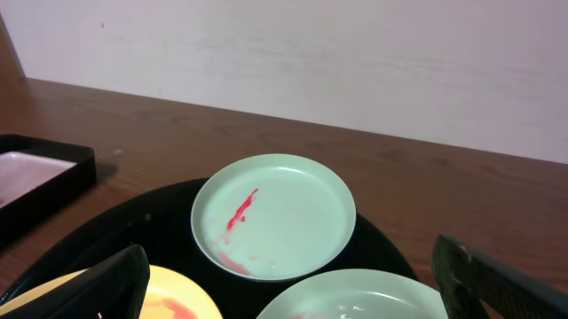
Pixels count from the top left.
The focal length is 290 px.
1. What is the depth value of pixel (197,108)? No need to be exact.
The camera is 672 millimetres from pixel (197,108).
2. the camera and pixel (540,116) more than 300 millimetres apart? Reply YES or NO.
YES
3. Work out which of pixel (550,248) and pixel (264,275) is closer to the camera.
I'd say pixel (264,275).
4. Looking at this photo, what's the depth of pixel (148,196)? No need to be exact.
The camera is 369 millimetres from pixel (148,196).
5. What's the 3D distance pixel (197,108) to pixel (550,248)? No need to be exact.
That's roughly 654 millimetres.
